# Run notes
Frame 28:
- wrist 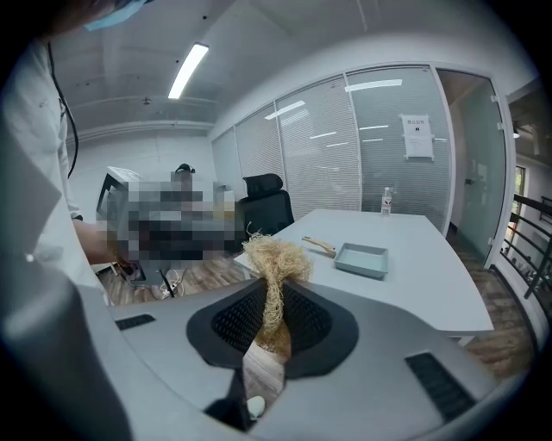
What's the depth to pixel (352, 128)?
42.5 inches

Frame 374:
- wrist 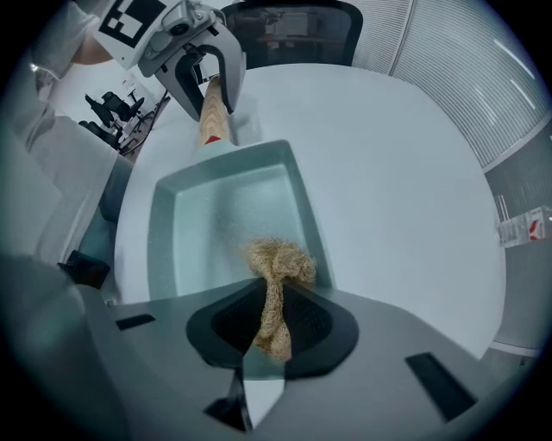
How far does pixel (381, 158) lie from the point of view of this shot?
5.0 inches

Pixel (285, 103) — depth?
6.5 inches

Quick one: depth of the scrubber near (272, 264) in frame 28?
4.4 inches

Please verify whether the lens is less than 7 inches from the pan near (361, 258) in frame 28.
no

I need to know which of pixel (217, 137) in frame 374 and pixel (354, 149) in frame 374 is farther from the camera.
pixel (354, 149) in frame 374

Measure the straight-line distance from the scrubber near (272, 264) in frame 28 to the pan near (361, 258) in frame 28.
17.2 inches

